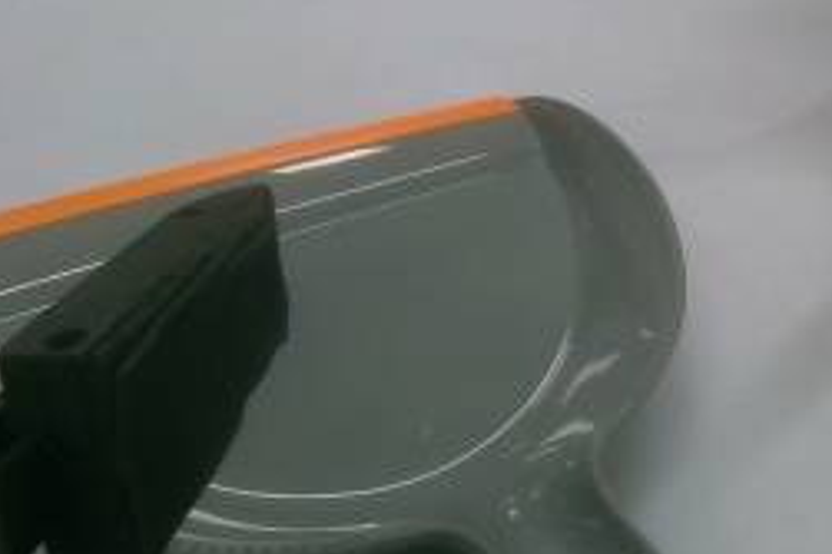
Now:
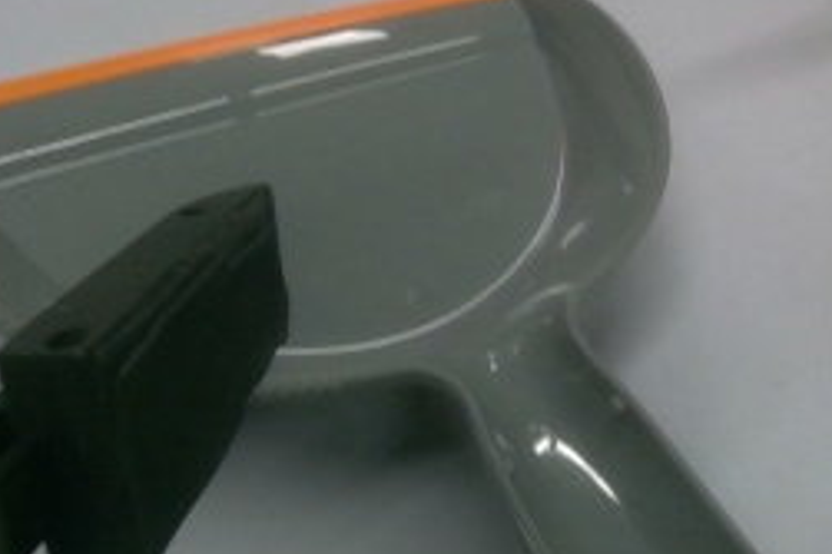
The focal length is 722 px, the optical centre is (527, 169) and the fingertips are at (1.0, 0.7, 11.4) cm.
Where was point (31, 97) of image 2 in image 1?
[50, 223]
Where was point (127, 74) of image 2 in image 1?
[145, 198]
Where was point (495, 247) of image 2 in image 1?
[511, 380]
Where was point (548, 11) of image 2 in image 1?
[557, 128]
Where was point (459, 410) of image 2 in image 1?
out of view
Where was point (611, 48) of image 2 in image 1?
[620, 167]
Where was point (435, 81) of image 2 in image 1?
[447, 201]
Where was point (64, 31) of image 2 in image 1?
[84, 152]
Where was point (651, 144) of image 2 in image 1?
[663, 271]
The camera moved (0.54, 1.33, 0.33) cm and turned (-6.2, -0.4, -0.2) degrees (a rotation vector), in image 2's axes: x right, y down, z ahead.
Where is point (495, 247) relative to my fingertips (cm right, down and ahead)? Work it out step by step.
Same point in image 1: (511, 380)
Lens distortion: small
Corrected for the turn = (511, 380) rotated by (6.2, 0.4, 0.2) degrees = (516, 297)
Disparity in y = 297 − 247 = 50 px
Pixels from centre = 297 − 169 = 128 px
Depth = (focal length × move down − pixels from centre × move ahead) / disparity = (722 × 1.33 − 128 × 0.33) / 50 = (960.26 − 42.24) / 50 = 918.02 / 50 = 18.4 cm
Right of the camera = (x − centre x) × depth / focal length = (495 − 527) × 18.4 / 722 = -0.8 cm
Down from the camera = (y − centre y) × depth / focal length = (247 − 169) × 18.4 / 722 = 2.0 cm
From the fingertips = (right, down, depth) − fingertips = (-0.8, 2.0, 18.4) − (1.0, 0.7, 11.4) = (-1.8, 1.3, 7.0) cm
Between the fingers? no
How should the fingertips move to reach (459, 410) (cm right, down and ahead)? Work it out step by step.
Same point in image 1: out of view, so can't triangulate
Estimated depth ≈ 15.8 cm
Right of the camera = (x − centre x) × depth / focal length = (459 − 527) × 15.8 / 722 = -1.5 cm
Down from the camera = (y − centre y) × depth / focal length = (410 − 169) × 15.8 / 722 = 5.3 cm
From the fingertips = (right, down, depth) − fingertips = (-1.5, 5.3, 15.8) − (1.0, 0.7, 11.4) = (-2.5, 4.6, 4.4) cm
Between the fingers? no
